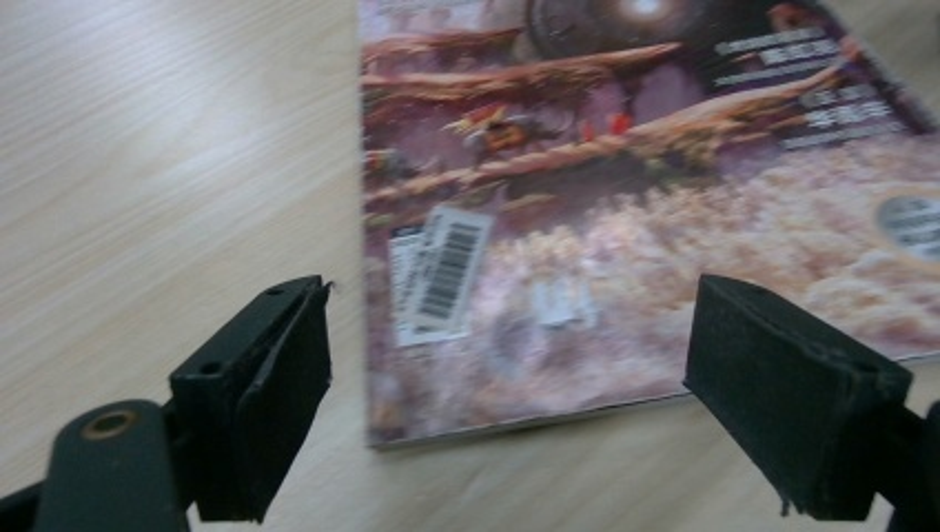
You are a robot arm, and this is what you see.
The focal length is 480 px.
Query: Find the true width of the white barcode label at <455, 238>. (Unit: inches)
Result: Best guess: 0.7 inches.
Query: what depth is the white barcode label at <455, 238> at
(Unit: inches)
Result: Its depth is about 6.0 inches.
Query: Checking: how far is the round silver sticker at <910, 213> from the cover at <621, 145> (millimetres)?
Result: Around 85 millimetres, point to point.
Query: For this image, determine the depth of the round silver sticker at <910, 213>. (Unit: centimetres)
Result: Estimated at 14.1 centimetres.
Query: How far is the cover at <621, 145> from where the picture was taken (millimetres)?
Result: About 163 millimetres.
